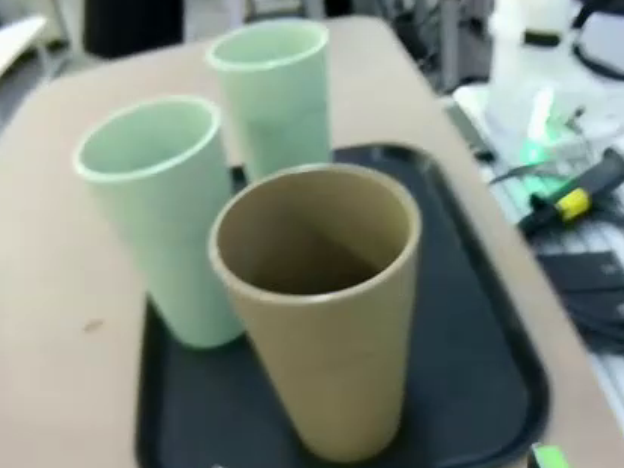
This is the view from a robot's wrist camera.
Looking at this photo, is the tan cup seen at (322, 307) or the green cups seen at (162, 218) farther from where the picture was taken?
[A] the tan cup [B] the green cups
[B]
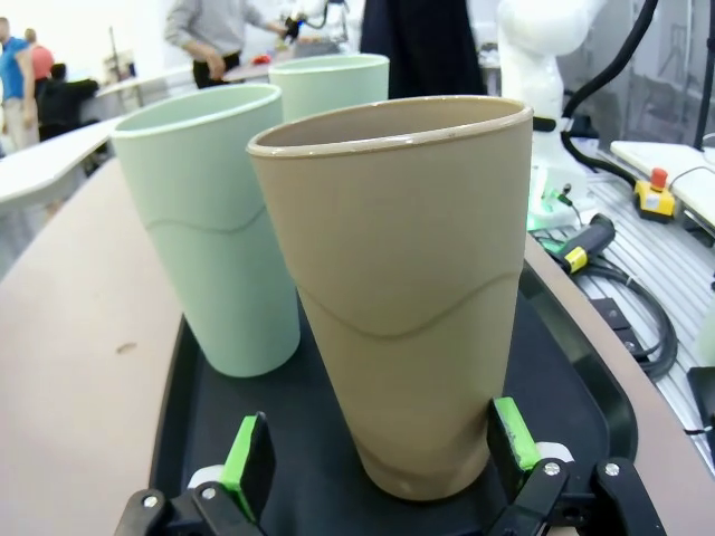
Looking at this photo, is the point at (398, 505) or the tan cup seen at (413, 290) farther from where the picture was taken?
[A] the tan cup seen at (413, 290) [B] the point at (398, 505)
[B]
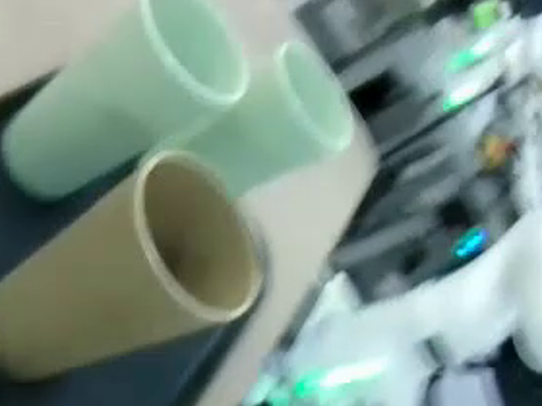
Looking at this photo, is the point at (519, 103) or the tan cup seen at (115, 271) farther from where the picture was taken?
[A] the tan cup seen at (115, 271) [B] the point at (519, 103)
[B]
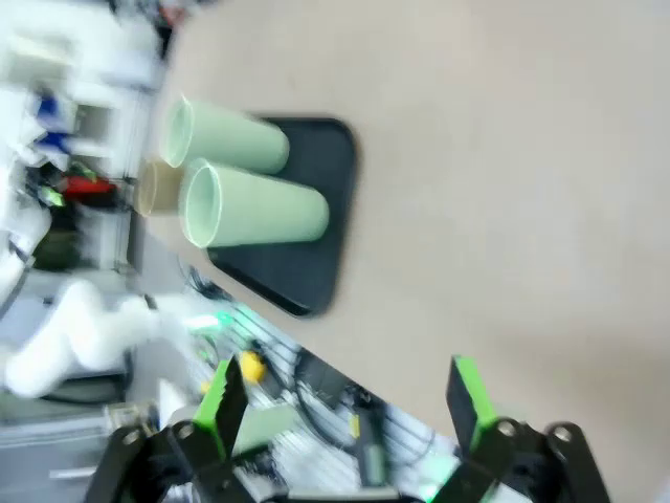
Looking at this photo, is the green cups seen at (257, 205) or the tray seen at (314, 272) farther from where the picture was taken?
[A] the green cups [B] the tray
[B]
